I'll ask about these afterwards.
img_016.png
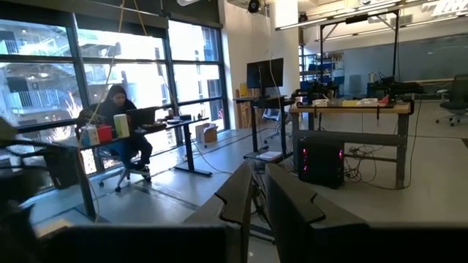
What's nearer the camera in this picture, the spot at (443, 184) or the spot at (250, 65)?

The spot at (443, 184)

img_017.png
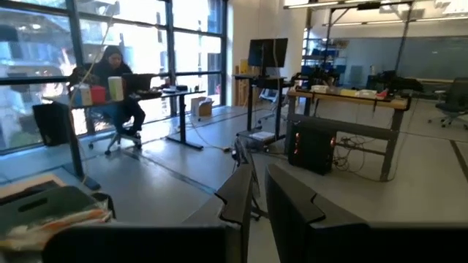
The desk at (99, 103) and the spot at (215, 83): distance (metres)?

Approx. 3.46 metres

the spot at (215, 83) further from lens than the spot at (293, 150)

Yes

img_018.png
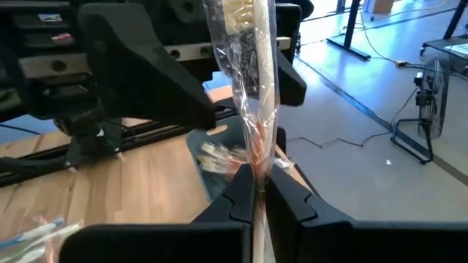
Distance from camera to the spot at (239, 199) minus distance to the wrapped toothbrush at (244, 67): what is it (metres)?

Approx. -0.02 metres

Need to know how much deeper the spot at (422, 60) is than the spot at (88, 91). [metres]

Approx. 2.35 metres

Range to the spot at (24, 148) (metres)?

Approx. 0.62 metres

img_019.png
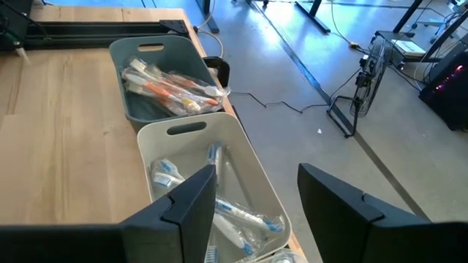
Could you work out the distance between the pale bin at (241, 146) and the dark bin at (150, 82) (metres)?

Approx. 0.19 metres

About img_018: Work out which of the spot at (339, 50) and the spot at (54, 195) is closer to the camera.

The spot at (54, 195)

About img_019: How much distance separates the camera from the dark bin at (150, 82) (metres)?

Approx. 0.39 metres

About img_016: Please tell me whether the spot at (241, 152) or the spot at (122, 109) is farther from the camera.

The spot at (241, 152)

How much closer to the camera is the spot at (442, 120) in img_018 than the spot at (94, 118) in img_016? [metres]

0.85 metres

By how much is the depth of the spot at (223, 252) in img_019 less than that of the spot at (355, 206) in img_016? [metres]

1.91 metres

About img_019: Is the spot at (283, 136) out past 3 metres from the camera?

No

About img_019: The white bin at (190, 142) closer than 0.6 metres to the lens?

Yes

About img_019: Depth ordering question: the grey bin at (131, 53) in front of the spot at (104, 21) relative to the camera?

Yes

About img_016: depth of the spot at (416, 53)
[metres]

Approx. 4.36 metres

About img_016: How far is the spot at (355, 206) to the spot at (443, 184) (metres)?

Approx. 1.10 metres

